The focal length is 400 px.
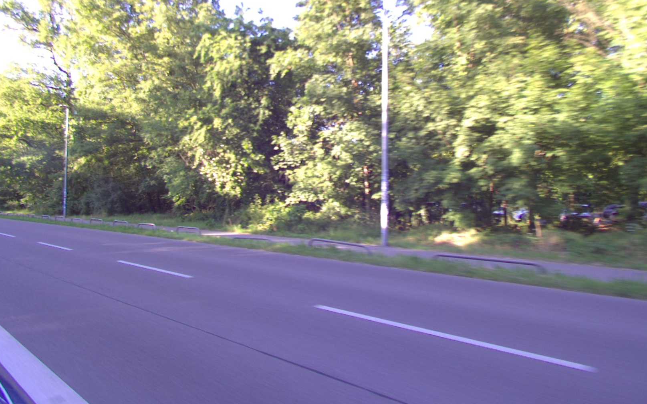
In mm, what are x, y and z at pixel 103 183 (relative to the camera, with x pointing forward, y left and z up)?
(32290, 17928, 1454)

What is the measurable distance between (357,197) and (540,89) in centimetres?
898

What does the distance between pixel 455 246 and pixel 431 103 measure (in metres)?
4.45

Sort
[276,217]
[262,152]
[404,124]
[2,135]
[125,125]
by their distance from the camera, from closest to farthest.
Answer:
[404,124]
[276,217]
[262,152]
[125,125]
[2,135]

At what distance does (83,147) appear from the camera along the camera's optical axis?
2695cm

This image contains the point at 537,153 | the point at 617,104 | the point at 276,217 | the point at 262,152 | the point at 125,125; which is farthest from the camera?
the point at 125,125

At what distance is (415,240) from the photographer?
13758mm

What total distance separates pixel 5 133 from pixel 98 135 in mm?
18106

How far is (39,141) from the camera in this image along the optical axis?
40.9 meters

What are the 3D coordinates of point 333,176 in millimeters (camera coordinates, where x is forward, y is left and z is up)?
(18418, -460, 1138)

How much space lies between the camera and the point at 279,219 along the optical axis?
1723cm

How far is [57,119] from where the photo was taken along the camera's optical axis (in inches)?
1536

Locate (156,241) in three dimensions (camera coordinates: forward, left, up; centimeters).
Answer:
(1300, 546, -126)

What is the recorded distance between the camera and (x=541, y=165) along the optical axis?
1147 centimetres

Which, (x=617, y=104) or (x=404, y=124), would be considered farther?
(x=404, y=124)

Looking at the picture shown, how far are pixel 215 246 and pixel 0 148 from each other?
45.4 m

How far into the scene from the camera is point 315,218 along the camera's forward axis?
18.6 m

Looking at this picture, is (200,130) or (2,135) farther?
(2,135)

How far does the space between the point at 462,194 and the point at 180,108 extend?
15771mm

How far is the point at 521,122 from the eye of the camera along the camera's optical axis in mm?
11150

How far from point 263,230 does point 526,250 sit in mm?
10654

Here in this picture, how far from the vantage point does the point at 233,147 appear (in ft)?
65.8

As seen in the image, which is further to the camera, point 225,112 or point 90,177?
point 90,177
